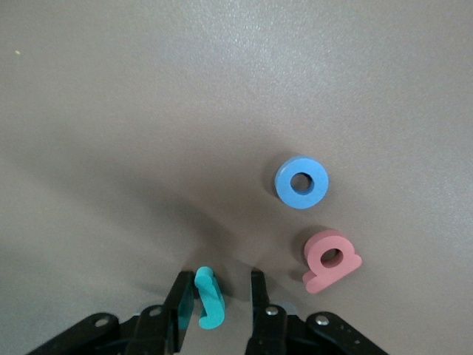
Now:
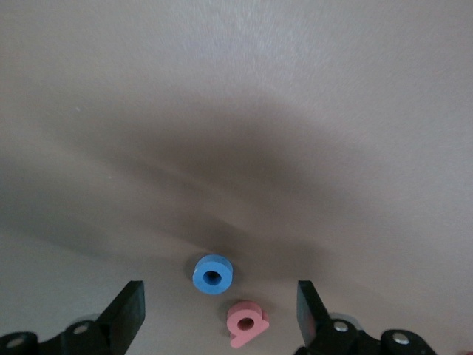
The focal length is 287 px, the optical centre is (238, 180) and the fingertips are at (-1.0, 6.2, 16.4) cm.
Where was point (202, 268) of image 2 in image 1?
[292, 166]
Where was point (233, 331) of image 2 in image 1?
[313, 268]
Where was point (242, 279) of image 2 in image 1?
[332, 198]
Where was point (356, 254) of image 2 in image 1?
out of view
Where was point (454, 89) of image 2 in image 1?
out of view
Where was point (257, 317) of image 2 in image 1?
[348, 249]
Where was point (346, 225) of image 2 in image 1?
out of view
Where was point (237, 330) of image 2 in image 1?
[319, 267]
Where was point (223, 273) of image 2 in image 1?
[317, 177]
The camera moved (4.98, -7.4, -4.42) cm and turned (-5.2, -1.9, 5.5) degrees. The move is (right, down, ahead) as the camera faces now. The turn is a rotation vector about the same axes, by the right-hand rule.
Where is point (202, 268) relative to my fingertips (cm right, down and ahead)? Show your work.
Same point in image 1: (292, 166)
Lens distortion: small
Corrected for the turn = (292, 166) rotated by (5.2, 1.9, -5.5) degrees = (300, 134)
Parallax in y = 134 - 268 = -134 px
Pixels from centre = 134 - 180 = -46 px
Depth = (focal length * move down - pixels from centre * move ahead) / parallax = (287 * (-7.4) - (-46) * (-4.42)) / (-134) = (-2123.8 - 203.32) / (-134) = -2327.12 / (-134) = 17.4 cm
Right of the camera = (x - centre x) * depth / focal length = (202 - 238) * 17.4 / 287 = -2.2 cm
Down from the camera = (y - centre y) * depth / focal length = (268 - 180) * 17.4 / 287 = 5.3 cm
From the fingertips = (right, down, depth) - fingertips = (-2.2, 5.3, 17.4) - (-1.0, 6.2, 16.4) = (-1.2, -0.9, 1.0) cm
Between the fingers? maybe
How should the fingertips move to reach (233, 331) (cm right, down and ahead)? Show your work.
Same point in image 1: (313, 268)
Lens distortion: small
Corrected for the turn = (313, 268) rotated by (5.2, 1.9, -5.5) degrees = (328, 233)
Parallax in y = 233 - 331 = -98 px
Pixels from centre = 233 - 180 = 53 px
Depth = (focal length * move down - pixels from centre * move ahead) / parallax = (287 * (-7.4) - 53 * (-4.42)) / (-98) = (-2123.8 - (-234.26)) / (-98) = -1889.54 / (-98) = 19.3 cm
Right of the camera = (x - centre x) * depth / focal length = (233 - 238) * 19.3 / 287 = -0.3 cm
Down from the camera = (y - centre y) * depth / focal length = (331 - 180) * 19.3 / 287 = 10.2 cm
From the fingertips = (right, down, depth) - fingertips = (-0.3, 10.2, 19.3) - (-1.0, 6.2, 16.4) = (0.7, 4.0, 2.9) cm
Between the fingers? no
